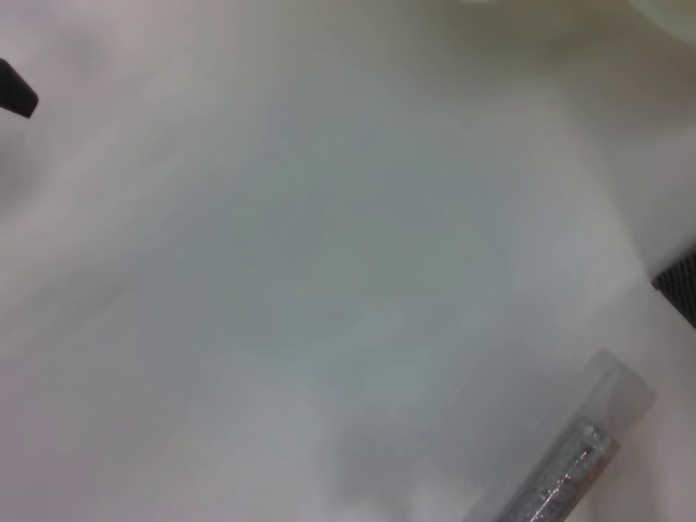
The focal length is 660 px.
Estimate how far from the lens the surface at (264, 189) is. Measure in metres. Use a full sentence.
The camera is separated from the surface at (264, 189) by 0.24 metres.

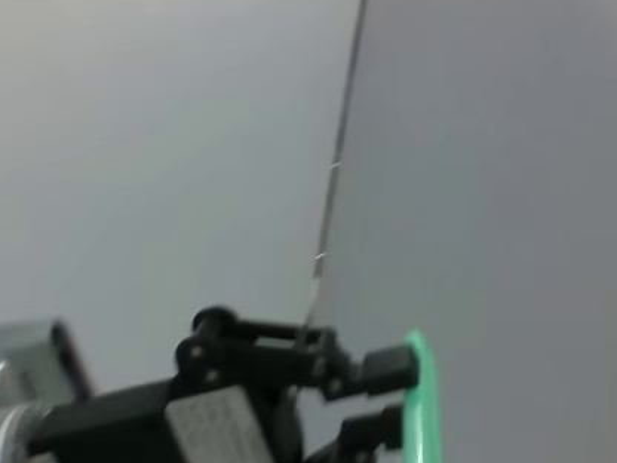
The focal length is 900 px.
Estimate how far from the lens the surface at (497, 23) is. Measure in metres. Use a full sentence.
The camera is separated from the surface at (497, 23) by 0.85 metres.

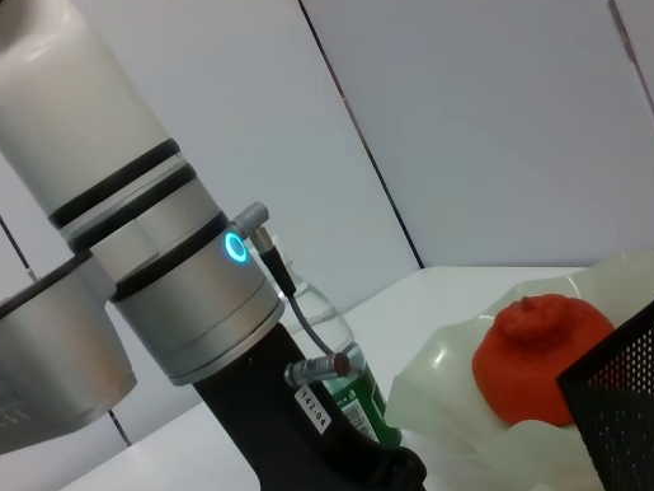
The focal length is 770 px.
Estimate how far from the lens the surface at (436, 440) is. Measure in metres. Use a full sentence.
The camera is separated from the surface at (436, 440) by 0.44 metres.

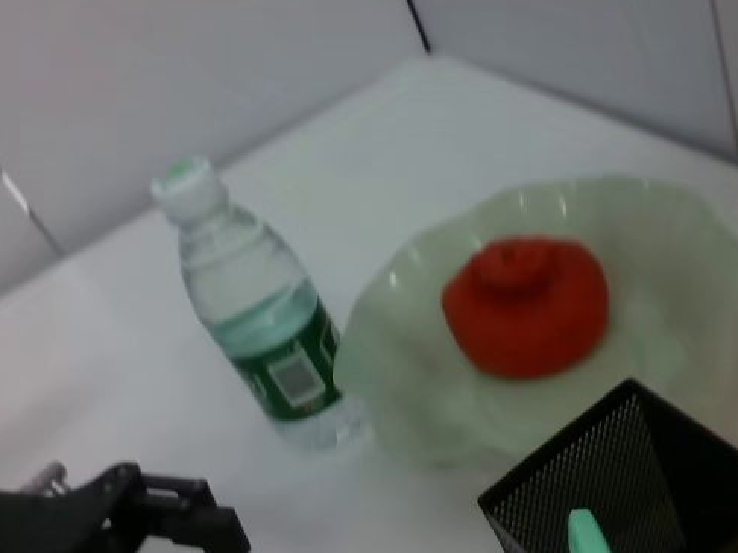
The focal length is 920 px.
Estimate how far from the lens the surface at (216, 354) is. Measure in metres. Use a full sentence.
The camera is separated from the surface at (216, 354) by 0.64 metres.

